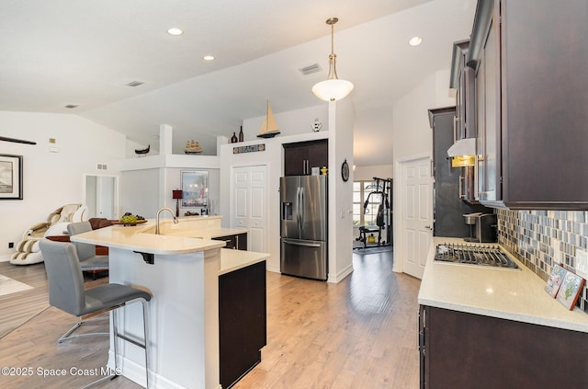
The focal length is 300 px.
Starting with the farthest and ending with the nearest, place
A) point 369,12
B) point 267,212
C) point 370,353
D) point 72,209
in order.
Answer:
point 72,209
point 267,212
point 369,12
point 370,353

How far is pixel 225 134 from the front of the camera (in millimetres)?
7680

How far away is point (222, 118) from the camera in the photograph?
6.71 m

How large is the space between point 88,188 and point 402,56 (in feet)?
29.3

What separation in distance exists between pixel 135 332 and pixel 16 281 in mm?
4038

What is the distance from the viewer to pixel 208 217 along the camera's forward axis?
4.55 metres

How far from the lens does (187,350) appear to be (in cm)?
187

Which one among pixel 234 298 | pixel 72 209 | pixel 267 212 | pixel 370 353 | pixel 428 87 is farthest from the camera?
pixel 72 209

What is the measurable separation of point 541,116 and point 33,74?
5934 mm

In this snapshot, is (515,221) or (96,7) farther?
(96,7)

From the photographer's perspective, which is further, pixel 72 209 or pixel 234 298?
pixel 72 209

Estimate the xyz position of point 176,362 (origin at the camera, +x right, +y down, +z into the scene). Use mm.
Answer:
(-754, 1082, 1931)

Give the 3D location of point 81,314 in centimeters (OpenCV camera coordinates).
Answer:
(-129, 73, 183)

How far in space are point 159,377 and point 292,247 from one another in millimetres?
3131

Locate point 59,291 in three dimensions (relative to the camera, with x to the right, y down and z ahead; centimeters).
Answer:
(-150, 62, 192)

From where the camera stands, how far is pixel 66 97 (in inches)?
221

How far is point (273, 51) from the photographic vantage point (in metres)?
4.06

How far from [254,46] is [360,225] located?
658 centimetres

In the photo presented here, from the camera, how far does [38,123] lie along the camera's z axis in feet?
22.1

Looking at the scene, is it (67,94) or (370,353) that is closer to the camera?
(370,353)

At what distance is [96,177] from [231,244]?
590cm

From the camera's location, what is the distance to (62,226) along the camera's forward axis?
229 inches

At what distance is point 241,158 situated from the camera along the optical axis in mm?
5727
